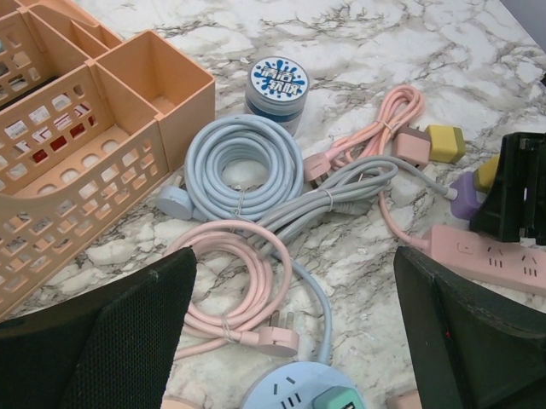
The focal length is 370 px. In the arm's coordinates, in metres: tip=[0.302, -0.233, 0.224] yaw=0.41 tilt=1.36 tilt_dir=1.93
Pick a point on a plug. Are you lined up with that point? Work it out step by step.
Plug: pixel (278, 344)
Spot straight below the gripper: (251, 330)
Gap right in the image ≈ 0.021 m
Gap up in the image ≈ -0.012 m
Image right, in the arm's axes = (cos(yaw), sin(yaw)) = (cos(0.41), sin(0.41)) = (0.917, 0.399)
Image up, in the arm's axes = (-sin(yaw), cos(yaw)) = (-0.399, 0.917)
Move = gap right × image right + gap up × image up = 0.021 × (0.917, 0.399) + (-0.012) × (-0.399, 0.917) = (0.024, -0.003) m
New position = tip + move = (0.302, -0.233) + (0.024, -0.003) = (0.326, -0.236) m
Distance to move = √(0.024² + (-0.003)²) = 0.024 m
Lined up (within 0.02 m)? 0.024 ≥ 0.02, so no
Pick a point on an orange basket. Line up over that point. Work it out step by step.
Orange basket: pixel (66, 142)
Spot straight below the gripper: (251, 330)
Gap right in the image ≈ -0.185 m
Gap up in the image ≈ 0.166 m
Image right, in the arm's axes = (cos(yaw), sin(yaw)) = (cos(0.41), sin(0.41)) = (0.917, 0.399)
Image up, in the arm's axes = (-sin(yaw), cos(yaw)) = (-0.399, 0.917)
Move = gap right × image right + gap up × image up = -0.185 × (0.917, 0.399) + 0.166 × (-0.399, 0.917) = (-0.236, 0.078) m
New position = tip + move = (0.302, -0.233) + (-0.236, 0.078) = (0.066, -0.155) m
Distance to move = √((-0.236)² + 0.078²) = 0.249 m
Lined up before the move (within 0.02 m)? 0.249 ≥ 0.02, so no
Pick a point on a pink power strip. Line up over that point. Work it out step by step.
Pink power strip: pixel (507, 264)
Spot straight below the gripper: (251, 330)
Gap right in the image ≈ 0.265 m
Gap up in the image ≈ 0.072 m
Image right, in the arm's axes = (cos(yaw), sin(yaw)) = (cos(0.41), sin(0.41)) = (0.917, 0.399)
Image up, in the arm's axes = (-sin(yaw), cos(yaw)) = (-0.399, 0.917)
Move = gap right × image right + gap up × image up = 0.265 × (0.917, 0.399) + 0.072 × (-0.399, 0.917) = (0.214, 0.172) m
New position = tip + move = (0.302, -0.233) + (0.214, 0.172) = (0.516, -0.061) m
Distance to move = √(0.214² + 0.172²) = 0.275 m
Lined up before the move (within 0.02 m)? 0.275 ≥ 0.02, so no
